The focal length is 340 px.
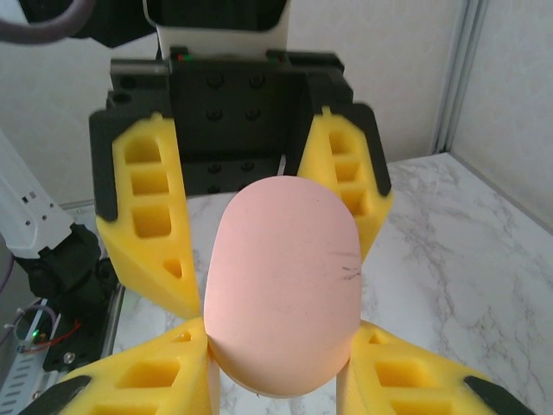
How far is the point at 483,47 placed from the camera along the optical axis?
0.662m

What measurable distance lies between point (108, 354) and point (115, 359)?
462 mm

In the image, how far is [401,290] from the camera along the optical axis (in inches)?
19.59

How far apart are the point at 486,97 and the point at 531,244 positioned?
0.316m

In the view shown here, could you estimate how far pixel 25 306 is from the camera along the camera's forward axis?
1.696 feet

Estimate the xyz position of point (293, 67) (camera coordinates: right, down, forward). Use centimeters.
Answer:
(0.6, -5.9, 14.1)

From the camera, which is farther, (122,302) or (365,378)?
(122,302)

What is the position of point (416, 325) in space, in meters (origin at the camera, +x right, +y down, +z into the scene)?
(0.187, 0.159, 0.451)

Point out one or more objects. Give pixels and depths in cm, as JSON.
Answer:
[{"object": "charging case", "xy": [281, 294], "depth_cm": 8.4}]

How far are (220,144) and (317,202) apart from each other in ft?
0.254

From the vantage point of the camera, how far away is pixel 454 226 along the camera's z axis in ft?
1.949

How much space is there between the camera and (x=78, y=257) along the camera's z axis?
44.1 centimetres

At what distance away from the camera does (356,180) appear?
0.408 feet

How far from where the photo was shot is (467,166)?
29.55 inches

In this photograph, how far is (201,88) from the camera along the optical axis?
0.439ft

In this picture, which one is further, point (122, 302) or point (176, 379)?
point (122, 302)

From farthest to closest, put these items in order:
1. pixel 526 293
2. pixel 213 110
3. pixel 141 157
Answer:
1. pixel 526 293
2. pixel 213 110
3. pixel 141 157

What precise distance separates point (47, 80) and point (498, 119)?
847 millimetres
